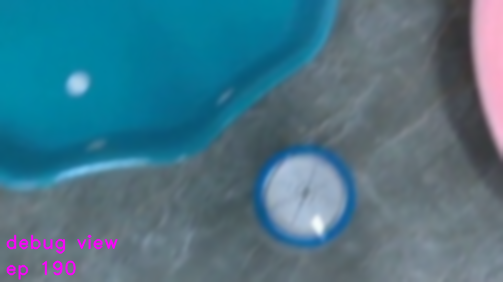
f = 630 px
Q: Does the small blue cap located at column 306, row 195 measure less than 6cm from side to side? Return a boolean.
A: True
